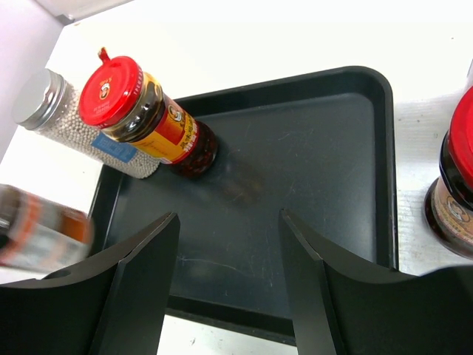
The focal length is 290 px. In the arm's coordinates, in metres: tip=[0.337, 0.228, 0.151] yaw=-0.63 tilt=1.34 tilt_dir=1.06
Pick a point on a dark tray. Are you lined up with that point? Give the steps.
Dark tray: at (307, 140)
Going straight down, the gripper lands at: (300, 257)
Error right in the picture ≈ 0.021 m
Error up in the picture ≈ 0.112 m
Picture right, in the arm's axes = (cos(yaw), sin(yaw)) = (cos(-0.63), sin(-0.63)) = (0.808, -0.589)
Picture up, in the arm's axes = (-sin(yaw), cos(yaw)) = (0.589, 0.808)
Move = error right × picture right + error up × picture up = 0.021 × (0.808, -0.589) + 0.112 × (0.589, 0.808) = (0.083, 0.078) m
New position = tip + move = (0.337, 0.228) + (0.083, 0.078) = (0.420, 0.306) m
Distance to move = √(0.083² + 0.078²) = 0.114 m
Lined up (within 0.02 m)? 0.114 ≥ 0.02, so no
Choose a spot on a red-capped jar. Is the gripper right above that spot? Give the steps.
Red-capped jar: at (447, 228)
Going straight down, the gripper lands at: (300, 257)
Error right in the picture ≈ 0.106 m
Error up in the picture ≈ 0.001 m
Picture right, in the arm's axes = (cos(yaw), sin(yaw)) = (cos(-0.63), sin(-0.63)) = (0.808, -0.589)
Picture up, in the arm's axes = (-sin(yaw), cos(yaw)) = (0.589, 0.808)
Move = error right × picture right + error up × picture up = 0.106 × (0.808, -0.589) + 0.001 × (0.589, 0.808) = (0.086, -0.062) m
New position = tip + move = (0.337, 0.228) + (0.086, -0.062) = (0.423, 0.166) m
Distance to move = √(0.086² + (-0.062)²) = 0.106 m
Lined up (within 0.02 m)? 0.106 ≥ 0.02, so no
